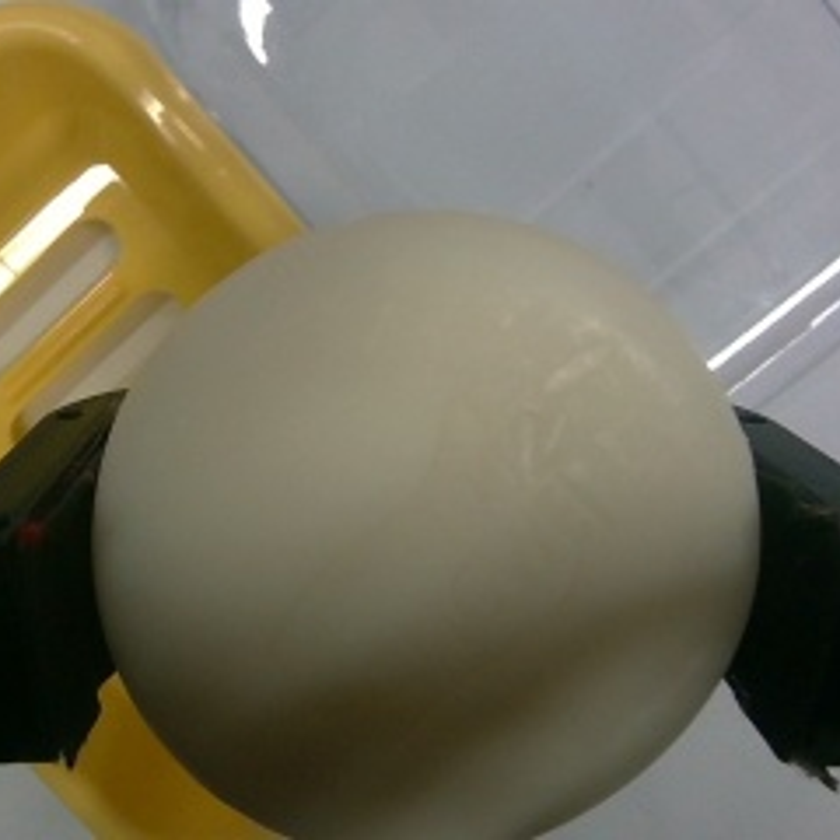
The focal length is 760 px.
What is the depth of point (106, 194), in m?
0.14
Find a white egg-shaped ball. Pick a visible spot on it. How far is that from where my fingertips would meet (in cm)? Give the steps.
Where the fingertips would meet: pixel (394, 470), depth: about 11.4 cm
White egg-shaped ball: pixel (425, 533), depth: about 6.7 cm
Ahead = object depth - fingertip depth = 6.7 - 11.4 = -4.7 cm
Right of the fingertips: about -0.1 cm
Down from the fingertips: about 0.2 cm
Distance = sqrt(ahead^2 + right^2 + down^2) = sqrt((-4.7)^2 + (-0.1)^2 + 0.2^2) = 4.7 cm
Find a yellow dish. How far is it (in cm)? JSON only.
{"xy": [36, 180], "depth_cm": 13.6}
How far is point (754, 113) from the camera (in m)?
0.14
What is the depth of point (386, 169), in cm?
14.5
